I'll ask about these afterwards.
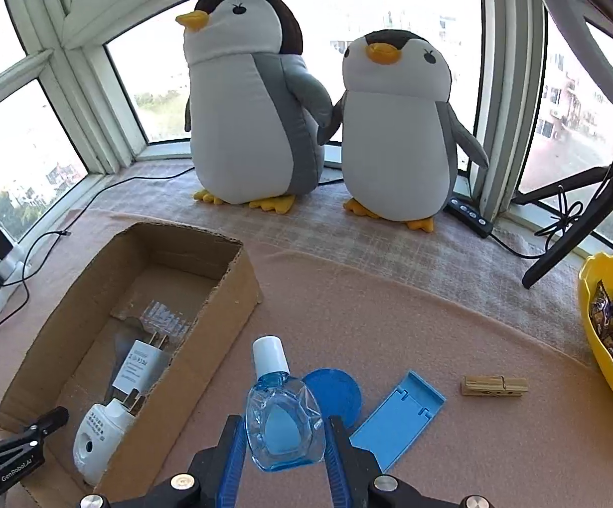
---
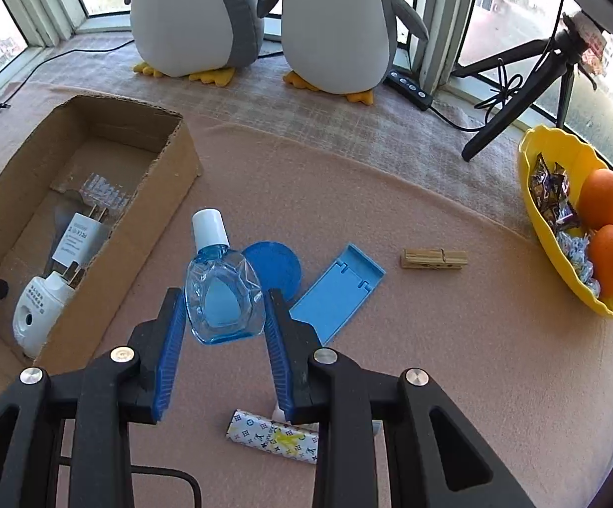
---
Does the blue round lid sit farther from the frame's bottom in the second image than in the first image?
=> Yes.
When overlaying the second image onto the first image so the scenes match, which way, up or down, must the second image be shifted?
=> Down.
